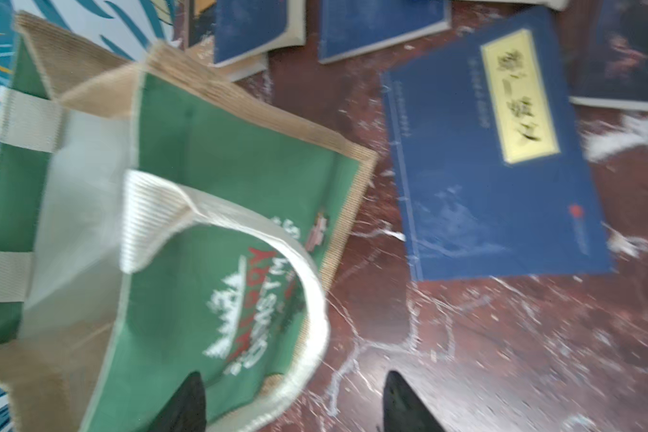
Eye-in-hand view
Which direction, right or left, gets the white strap at (26, 118) over to the navy book at (497, 199)? -> right
Picture-wise, does getting the navy book at (497, 199) to the white strap at (26, 118) require moving it down or up? -> up
